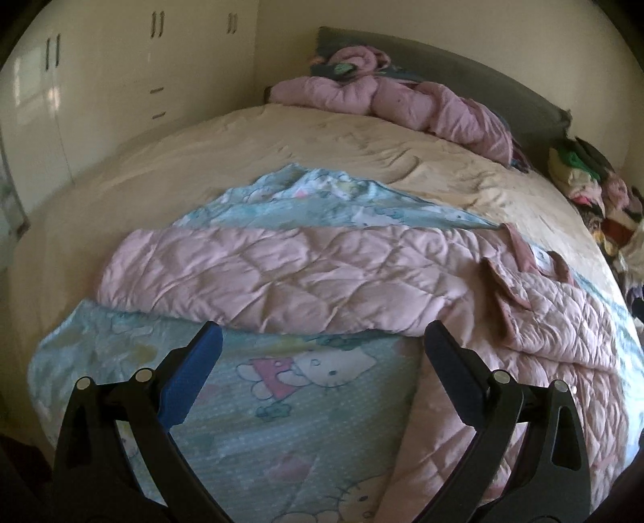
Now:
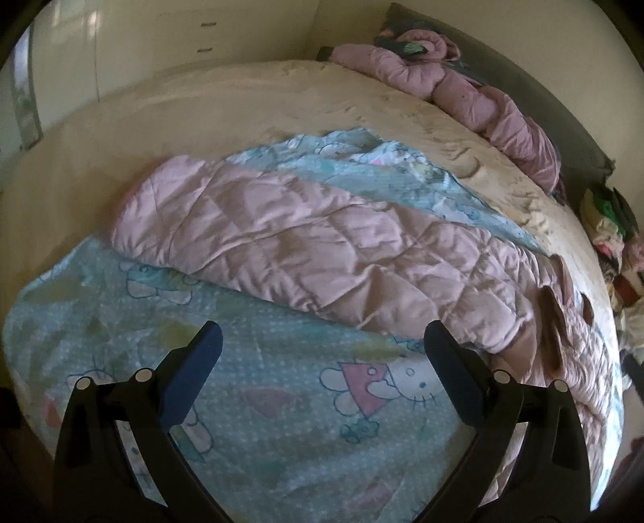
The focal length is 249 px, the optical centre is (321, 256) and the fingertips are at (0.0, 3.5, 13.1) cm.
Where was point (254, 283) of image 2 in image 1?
[184, 311]
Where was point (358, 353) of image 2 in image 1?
[269, 352]
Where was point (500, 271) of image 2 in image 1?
[419, 259]
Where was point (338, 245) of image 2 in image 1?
[245, 273]
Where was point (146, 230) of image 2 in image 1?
[118, 288]
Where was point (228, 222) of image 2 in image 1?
[167, 273]
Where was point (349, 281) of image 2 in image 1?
[248, 297]
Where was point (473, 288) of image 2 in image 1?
[375, 281]
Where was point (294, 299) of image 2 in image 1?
[211, 317]
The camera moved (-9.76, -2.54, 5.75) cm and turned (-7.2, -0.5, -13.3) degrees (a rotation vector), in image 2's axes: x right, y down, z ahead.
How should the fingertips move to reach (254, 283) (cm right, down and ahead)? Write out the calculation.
Same point in image 1: (184, 311)
Lens distortion: too large to triangulate
Depth ≈ 17.0 cm
Right of the camera ≈ -4.7 cm
Down from the camera ≈ 2.0 cm
Offset = (right, down, depth) − fingertips = (-4.7, 2.0, 17.0) − (0.0, 3.5, 13.1) = (-4.7, -1.5, 3.9) cm
Is that point where the fingertips would close? no
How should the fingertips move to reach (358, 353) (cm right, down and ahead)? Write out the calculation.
Same point in image 1: (269, 352)
Lens distortion: too large to triangulate
Depth ≈ 18.5 cm
Right of the camera ≈ 2.9 cm
Down from the camera ≈ 7.7 cm
Offset = (right, down, depth) − fingertips = (2.9, 7.7, 18.5) − (0.0, 3.5, 13.1) = (2.9, 4.2, 5.4) cm
Is that point where the fingertips would close? no
